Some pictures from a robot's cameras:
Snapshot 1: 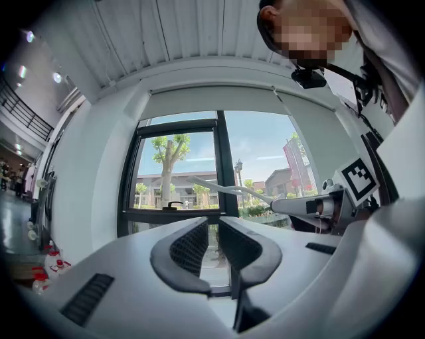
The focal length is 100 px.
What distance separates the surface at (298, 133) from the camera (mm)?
1004 mm
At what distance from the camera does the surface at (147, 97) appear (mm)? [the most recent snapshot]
1070 mm
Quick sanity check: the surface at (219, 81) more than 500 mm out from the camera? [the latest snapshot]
Yep
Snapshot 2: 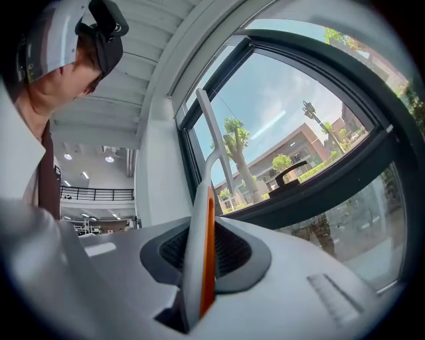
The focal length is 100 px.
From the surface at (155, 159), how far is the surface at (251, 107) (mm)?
617 mm
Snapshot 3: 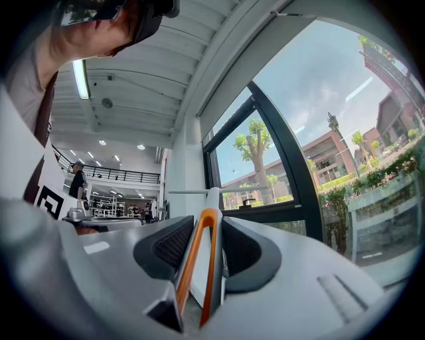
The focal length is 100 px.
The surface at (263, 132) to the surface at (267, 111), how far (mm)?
186 mm
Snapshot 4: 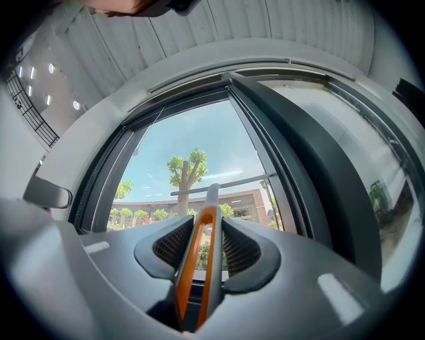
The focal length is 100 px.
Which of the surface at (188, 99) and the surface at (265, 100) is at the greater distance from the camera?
The surface at (188, 99)
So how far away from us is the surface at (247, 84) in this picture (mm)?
343 mm
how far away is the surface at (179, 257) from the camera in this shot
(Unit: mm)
71 mm
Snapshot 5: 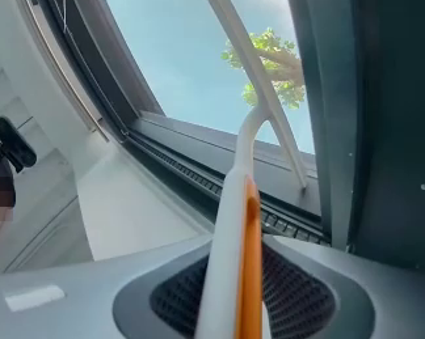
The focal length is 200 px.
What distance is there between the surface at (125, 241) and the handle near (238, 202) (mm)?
414 mm
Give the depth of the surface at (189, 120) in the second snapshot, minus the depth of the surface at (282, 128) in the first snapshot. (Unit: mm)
-275 mm
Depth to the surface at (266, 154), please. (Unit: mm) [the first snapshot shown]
910 mm
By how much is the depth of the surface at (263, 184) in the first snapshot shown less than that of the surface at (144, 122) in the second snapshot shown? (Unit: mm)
594 mm
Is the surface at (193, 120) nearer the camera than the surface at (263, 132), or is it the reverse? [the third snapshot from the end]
The surface at (263, 132)
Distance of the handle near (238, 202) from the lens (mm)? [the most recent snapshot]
108 mm
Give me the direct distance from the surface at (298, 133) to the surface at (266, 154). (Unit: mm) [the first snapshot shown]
660 mm
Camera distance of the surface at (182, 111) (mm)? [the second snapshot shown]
823 mm
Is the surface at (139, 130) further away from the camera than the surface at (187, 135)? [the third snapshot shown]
Yep
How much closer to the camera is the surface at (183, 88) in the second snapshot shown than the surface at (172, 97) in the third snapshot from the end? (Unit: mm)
744 mm
